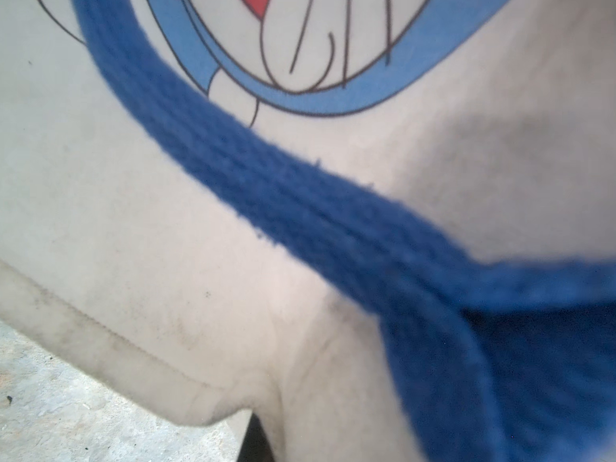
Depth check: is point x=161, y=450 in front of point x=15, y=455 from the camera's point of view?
nope
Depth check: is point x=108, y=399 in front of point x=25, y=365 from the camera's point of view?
nope
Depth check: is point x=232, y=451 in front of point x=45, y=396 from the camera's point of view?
nope
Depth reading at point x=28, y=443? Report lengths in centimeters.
Point x=28, y=443 sits about 18.8 cm away.
